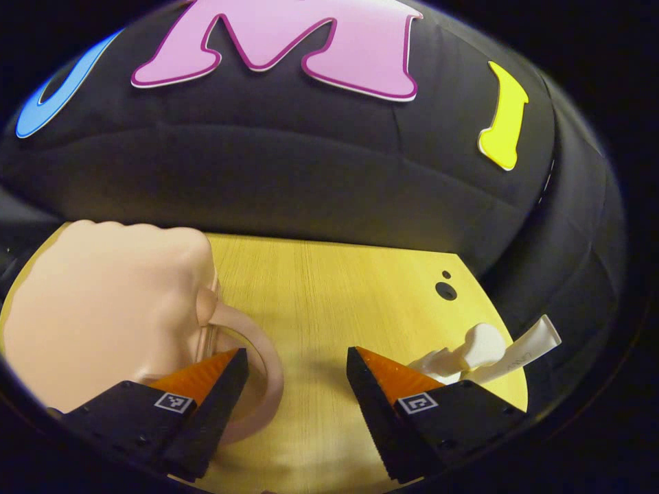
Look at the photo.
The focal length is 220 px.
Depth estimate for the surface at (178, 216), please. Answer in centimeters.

30cm

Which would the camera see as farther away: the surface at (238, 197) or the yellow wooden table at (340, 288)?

the yellow wooden table at (340, 288)

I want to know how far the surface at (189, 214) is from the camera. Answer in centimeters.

30cm

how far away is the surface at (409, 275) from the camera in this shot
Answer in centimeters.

43cm

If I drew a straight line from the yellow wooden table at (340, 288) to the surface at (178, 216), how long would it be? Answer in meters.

0.30m

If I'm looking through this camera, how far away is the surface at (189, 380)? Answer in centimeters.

8cm

